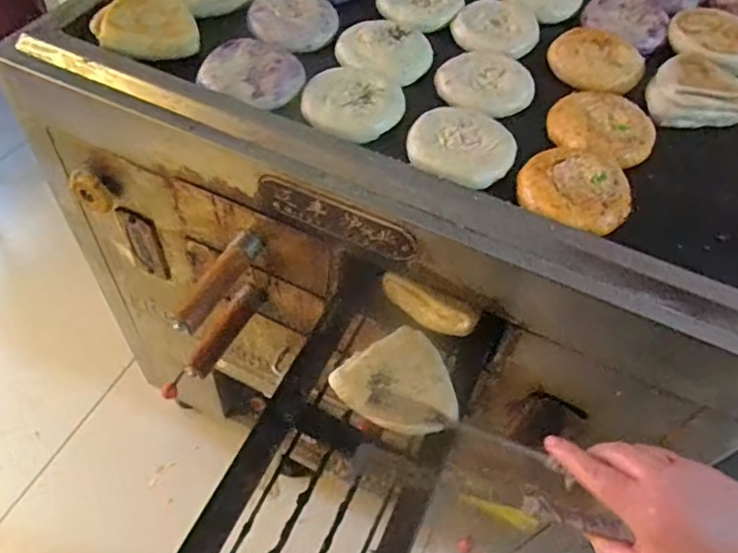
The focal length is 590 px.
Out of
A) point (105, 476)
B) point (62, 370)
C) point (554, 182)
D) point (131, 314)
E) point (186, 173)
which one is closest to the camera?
point (554, 182)

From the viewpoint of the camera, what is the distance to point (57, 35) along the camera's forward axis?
24.61 inches

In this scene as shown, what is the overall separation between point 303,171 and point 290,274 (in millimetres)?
157

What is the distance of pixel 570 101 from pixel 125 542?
1215 mm

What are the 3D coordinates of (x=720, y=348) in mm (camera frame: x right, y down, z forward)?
(285, 59, 486)

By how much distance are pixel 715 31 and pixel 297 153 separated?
0.545 m

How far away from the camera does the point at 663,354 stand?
522 mm

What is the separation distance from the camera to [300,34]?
66.6 cm

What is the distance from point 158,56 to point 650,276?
1.745 feet

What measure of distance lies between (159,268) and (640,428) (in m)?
0.629

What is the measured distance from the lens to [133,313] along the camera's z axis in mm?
997

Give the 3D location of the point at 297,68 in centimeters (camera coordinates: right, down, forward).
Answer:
(-7.7, -22.3, 62.6)

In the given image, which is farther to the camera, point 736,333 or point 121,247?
point 121,247

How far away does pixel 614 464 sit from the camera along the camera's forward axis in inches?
15.87

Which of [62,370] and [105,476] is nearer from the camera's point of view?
[105,476]

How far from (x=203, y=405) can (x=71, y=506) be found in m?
0.344

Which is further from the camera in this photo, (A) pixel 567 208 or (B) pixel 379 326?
(B) pixel 379 326

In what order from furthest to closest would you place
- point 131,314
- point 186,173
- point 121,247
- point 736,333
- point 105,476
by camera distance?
point 105,476 → point 131,314 → point 121,247 → point 186,173 → point 736,333

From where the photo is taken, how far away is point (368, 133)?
1.893 ft

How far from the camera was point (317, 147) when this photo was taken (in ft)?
1.844

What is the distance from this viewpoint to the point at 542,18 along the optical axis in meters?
0.740

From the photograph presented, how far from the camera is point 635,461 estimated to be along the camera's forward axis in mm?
399

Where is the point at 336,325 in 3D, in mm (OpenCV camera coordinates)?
(-36, 54, 643)
